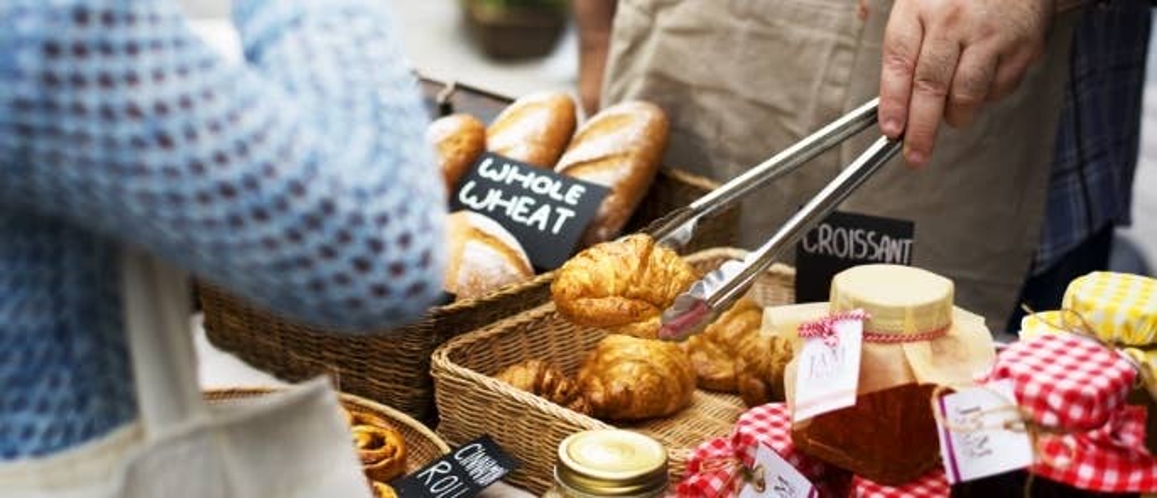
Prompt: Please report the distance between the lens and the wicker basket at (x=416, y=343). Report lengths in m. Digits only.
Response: 1.67

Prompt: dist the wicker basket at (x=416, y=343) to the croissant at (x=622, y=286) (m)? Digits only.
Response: 0.18

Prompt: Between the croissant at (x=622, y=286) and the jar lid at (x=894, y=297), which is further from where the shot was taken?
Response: croissant

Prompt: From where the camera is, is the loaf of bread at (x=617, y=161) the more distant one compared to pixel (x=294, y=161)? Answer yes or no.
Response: Yes

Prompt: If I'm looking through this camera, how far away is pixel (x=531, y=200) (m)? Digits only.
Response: 1.86

